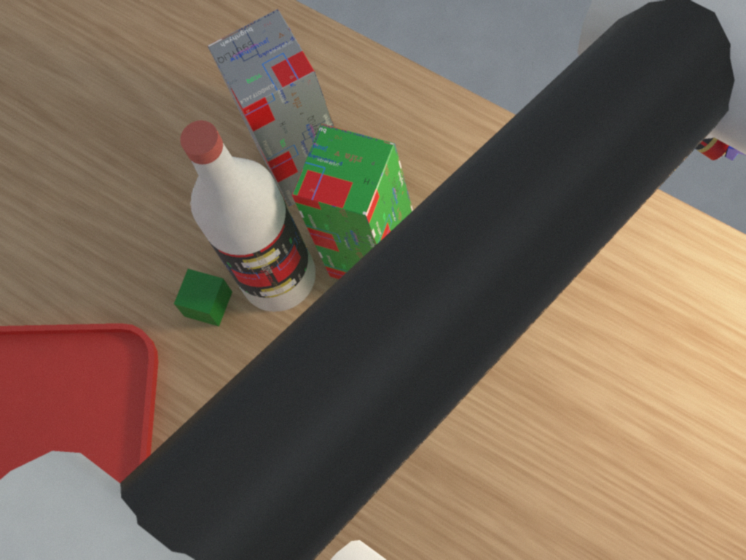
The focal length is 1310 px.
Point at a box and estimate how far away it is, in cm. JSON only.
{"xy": [274, 94], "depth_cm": 113.4}
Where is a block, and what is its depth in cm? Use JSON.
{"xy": [203, 297], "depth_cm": 125.9}
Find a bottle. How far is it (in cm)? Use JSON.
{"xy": [247, 222], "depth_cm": 110.2}
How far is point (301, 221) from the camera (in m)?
1.315
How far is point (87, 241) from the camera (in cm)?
134.0
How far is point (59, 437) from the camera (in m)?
1.266
